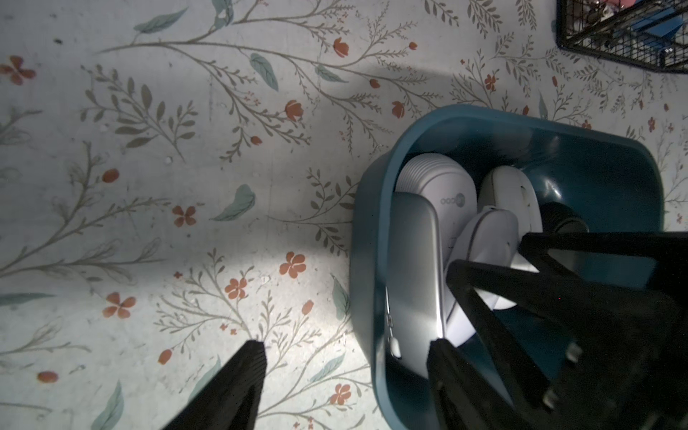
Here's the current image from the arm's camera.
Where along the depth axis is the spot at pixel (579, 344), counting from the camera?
7.2 cm.
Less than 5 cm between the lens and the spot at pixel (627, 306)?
No.
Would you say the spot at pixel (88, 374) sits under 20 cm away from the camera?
Yes.
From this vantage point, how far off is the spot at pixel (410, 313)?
13.9 cm.
